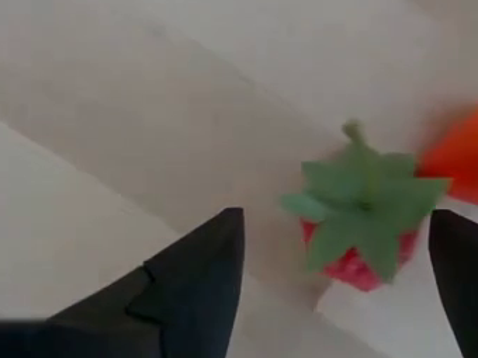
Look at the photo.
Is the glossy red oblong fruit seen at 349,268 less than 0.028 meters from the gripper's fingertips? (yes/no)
Yes.
